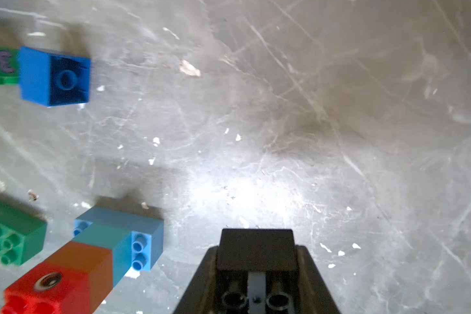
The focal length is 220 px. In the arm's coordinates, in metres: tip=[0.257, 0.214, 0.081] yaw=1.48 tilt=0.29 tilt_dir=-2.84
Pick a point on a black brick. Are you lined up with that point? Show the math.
Black brick: at (257, 242)
Spot straight below the gripper: (254, 259)
Gap right in the picture: about 0.002 m
Gap up in the picture: about 0.013 m
Picture right, in the arm's axes = (cos(yaw), sin(yaw)) = (cos(1.48), sin(1.48)) = (0.091, 0.996)
Picture up, in the arm's axes = (-sin(yaw), cos(yaw)) = (-0.996, 0.091)
Move = gap right * picture right + gap up * picture up = 0.002 * (0.091, 0.996) + 0.013 * (-0.996, 0.091) = (-0.013, 0.003) m
Target = tip + move = (0.257, 0.214) + (-0.013, 0.003) = (0.244, 0.217) m
Distance to move = sqrt((-0.013)^2 + 0.003^2) = 0.013 m
Lined up (within 0.02 m)? 0.013 < 0.02, so yes
